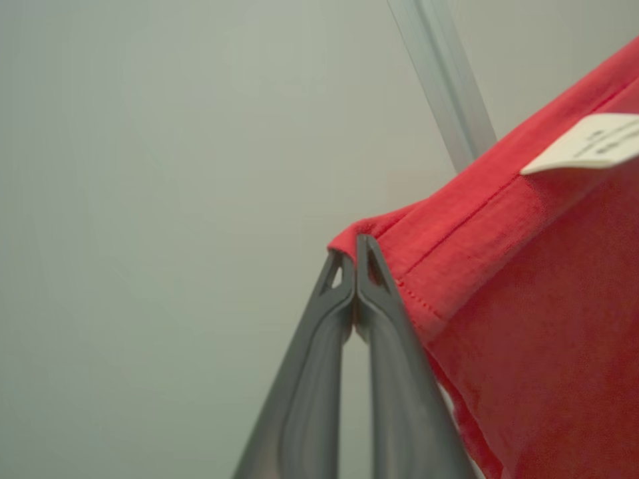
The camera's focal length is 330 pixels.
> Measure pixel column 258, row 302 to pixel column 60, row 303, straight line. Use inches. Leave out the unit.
8.5
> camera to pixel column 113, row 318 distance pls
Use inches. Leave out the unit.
15.1
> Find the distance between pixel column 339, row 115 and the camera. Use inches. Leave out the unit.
16.8
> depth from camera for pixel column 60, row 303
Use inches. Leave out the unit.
14.7
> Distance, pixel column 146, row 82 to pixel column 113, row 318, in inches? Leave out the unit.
10.4
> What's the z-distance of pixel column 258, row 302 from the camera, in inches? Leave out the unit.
16.7
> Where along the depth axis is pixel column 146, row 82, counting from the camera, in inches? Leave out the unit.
13.8
